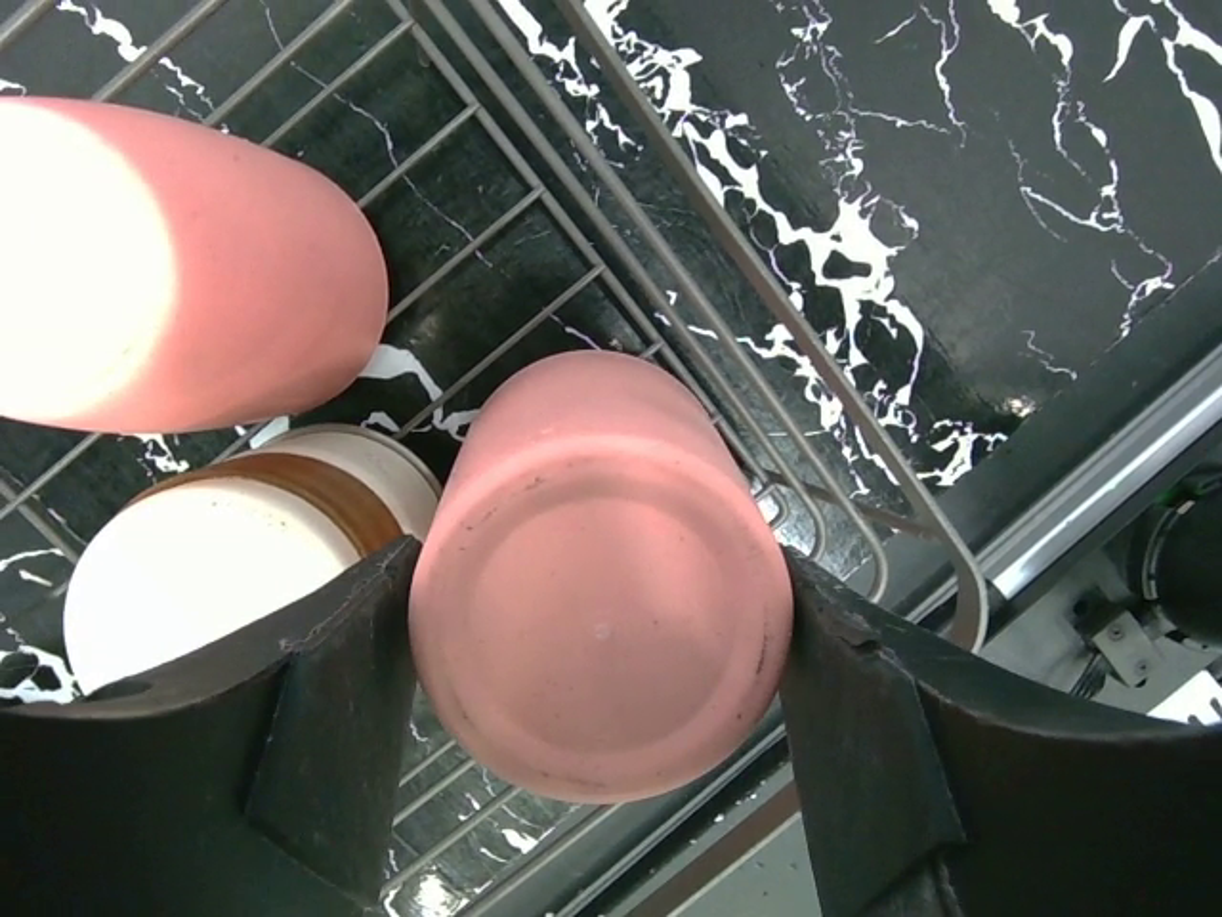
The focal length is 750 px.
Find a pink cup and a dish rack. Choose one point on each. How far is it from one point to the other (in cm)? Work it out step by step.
Pink cup: pixel (193, 285), depth ~ 12.9 cm
Dish rack: pixel (472, 854), depth ~ 28.8 cm
Gap in the image plane ~ 18.4 cm
Depth gap = 28.8 - 12.9 = 15.9 cm
Distance = sqrt(gap in the image plane**2 + depth gap**2) = sqrt(18.4**2 + 15.9**2) = 24.3 cm
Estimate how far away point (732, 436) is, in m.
0.266
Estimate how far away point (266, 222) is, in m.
0.153
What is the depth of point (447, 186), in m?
0.247
